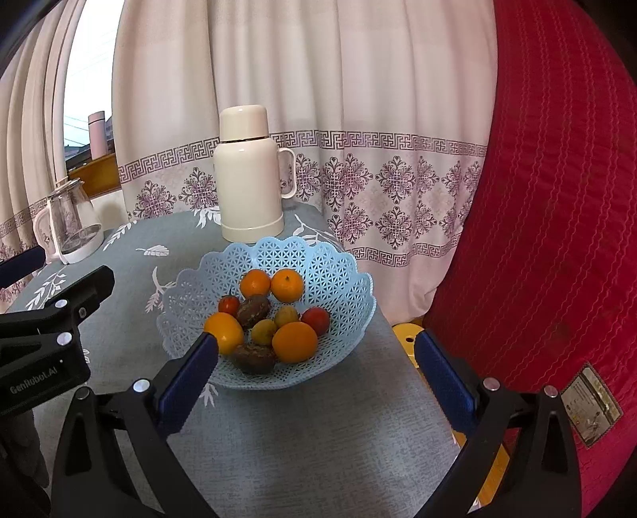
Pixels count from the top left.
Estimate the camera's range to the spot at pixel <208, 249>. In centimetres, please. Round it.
41 cm.
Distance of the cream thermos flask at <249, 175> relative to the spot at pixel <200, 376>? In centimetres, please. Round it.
36 cm.
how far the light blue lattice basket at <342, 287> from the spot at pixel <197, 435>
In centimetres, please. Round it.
21 cm.
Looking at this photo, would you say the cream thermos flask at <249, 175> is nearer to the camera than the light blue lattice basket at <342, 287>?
No.
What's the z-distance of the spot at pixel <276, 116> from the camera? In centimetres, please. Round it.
56 cm.
